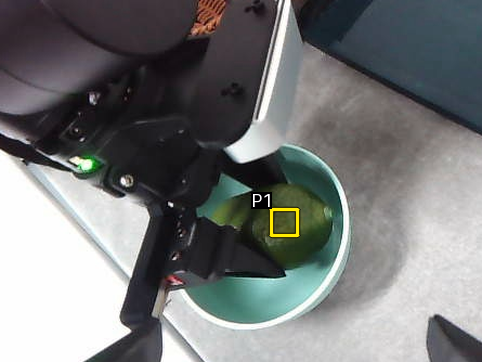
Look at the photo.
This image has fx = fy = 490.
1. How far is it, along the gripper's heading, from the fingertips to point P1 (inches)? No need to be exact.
6 inches
